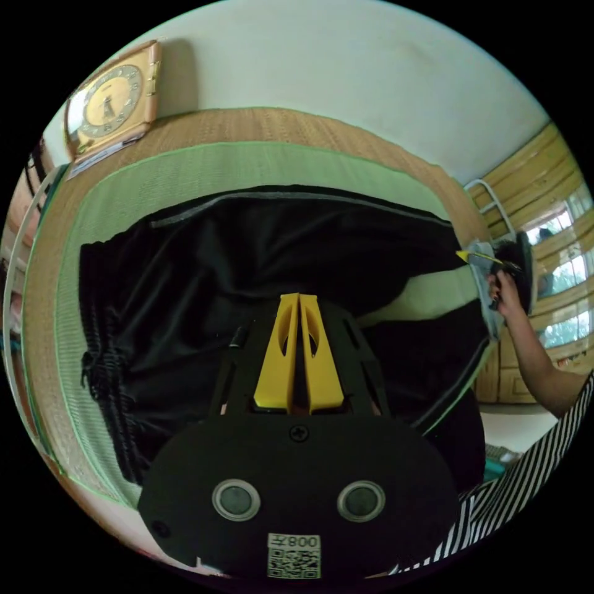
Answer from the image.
point 342,184 camera range ... 11 inches
camera depth of point 420,420 ... 8 inches
camera depth of point 302,422 ... 2 inches
closer: point 395,158 or point 169,190 ... point 169,190
